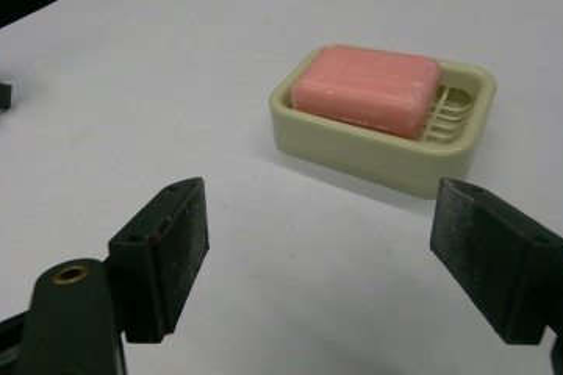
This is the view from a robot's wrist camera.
The longest side of the pink soap is approximately 7 cm.
